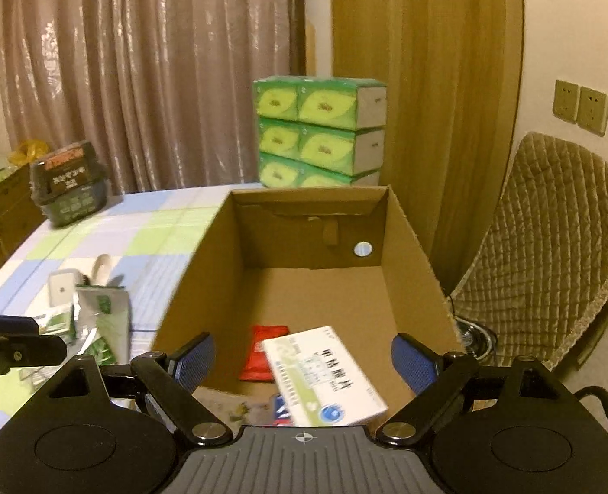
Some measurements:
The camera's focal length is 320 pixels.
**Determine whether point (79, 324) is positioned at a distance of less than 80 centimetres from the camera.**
yes

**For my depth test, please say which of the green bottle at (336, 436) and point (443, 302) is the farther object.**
No green bottle in view, so I can't say.

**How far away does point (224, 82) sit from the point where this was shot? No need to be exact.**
Looks like 132 centimetres.

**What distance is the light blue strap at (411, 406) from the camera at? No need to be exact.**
I can't see the light blue strap here.

